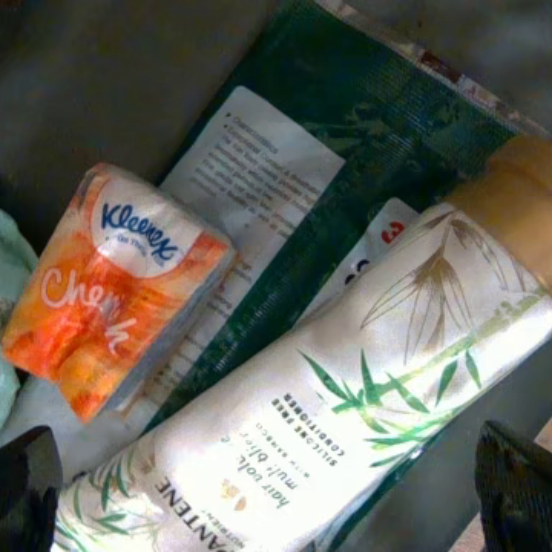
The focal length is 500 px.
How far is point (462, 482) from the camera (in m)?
0.170
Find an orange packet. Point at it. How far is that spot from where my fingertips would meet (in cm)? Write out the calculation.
Where the fingertips would meet: at (265, 453), depth ≈ 9.5 cm
Orange packet: at (134, 258), depth ≈ 15.6 cm
Forward = object depth − fingertip depth = 15.6 − 9.5 = 6.1 cm
Right of the fingertips ≈ -4.2 cm
Down from the fingertips ≈ -4.0 cm
Straight-line distance = √(forward² + right² + down²) = √(6.1² + (-4.2)² + (-4.0)²) = 8.4 cm
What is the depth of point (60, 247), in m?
0.161
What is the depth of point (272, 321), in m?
0.174
